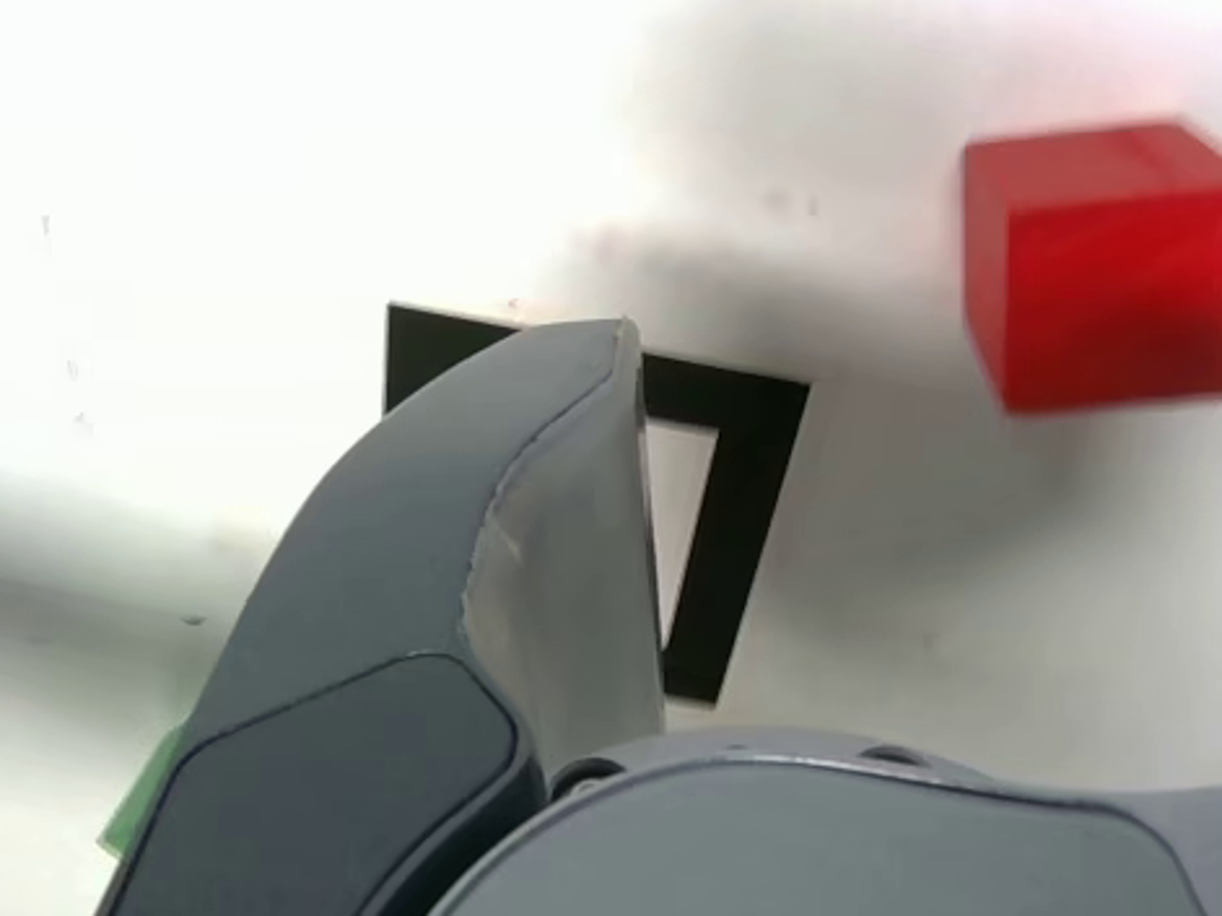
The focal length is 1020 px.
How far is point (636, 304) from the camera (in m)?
0.22
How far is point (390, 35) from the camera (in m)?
0.20
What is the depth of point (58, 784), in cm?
33.2
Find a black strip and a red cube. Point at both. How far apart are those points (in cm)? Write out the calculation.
Black strip: at (751, 408), depth ≈ 23.3 cm
Red cube: at (1109, 240), depth ≈ 16.5 cm
Difference in the image plane ≈ 5.7 cm
Depth difference = 23.3 - 16.5 = 6.8 cm
Straight-line distance = √(difference in the image plane² + depth difference²) = √(5.7² + 6.8²) = 8.9 cm
